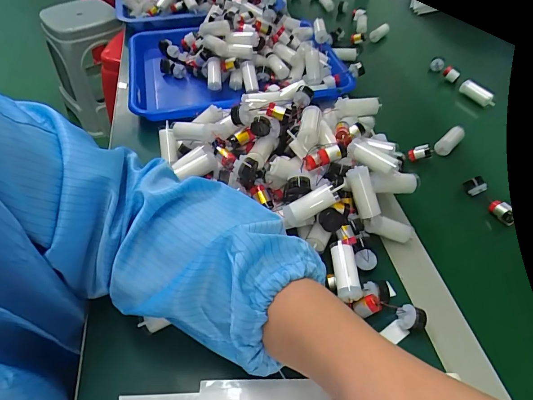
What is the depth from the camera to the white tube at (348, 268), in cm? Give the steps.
Opposite edges: (338, 241), (351, 302)
Actual size across the line of sight ≈ 5.6 cm
Size in pixels = √((351 - 338)² + (302 - 241)²) = 62 px
Focal length ≈ 360 px
Distance = focal length · actual size / size in pixels = 360 · 5.6 / 62 = 32.5 cm
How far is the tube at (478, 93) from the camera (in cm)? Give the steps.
Opposite edges: (461, 83), (494, 104)
Actual size across the line of sight ≈ 6.3 cm
Size in pixels = √((494 - 461)² + (104 - 83)²) = 39 px
Distance = focal length · actual size / size in pixels = 360 · 6.3 / 39 = 58.2 cm
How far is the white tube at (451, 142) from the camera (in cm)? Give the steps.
Opposite edges: (436, 154), (463, 128)
Actual size across the line of sight ≈ 5.2 cm
Size in pixels = √((463 - 436)² + (154 - 128)²) = 37 px
Distance = focal length · actual size / size in pixels = 360 · 5.2 / 37 = 50.6 cm
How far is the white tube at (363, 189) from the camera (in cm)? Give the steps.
Opposite edges: (355, 166), (370, 218)
Actual size across the line of sight ≈ 5.4 cm
Size in pixels = √((370 - 355)² + (218 - 166)²) = 54 px
Distance = focal length · actual size / size in pixels = 360 · 5.4 / 54 = 36.0 cm
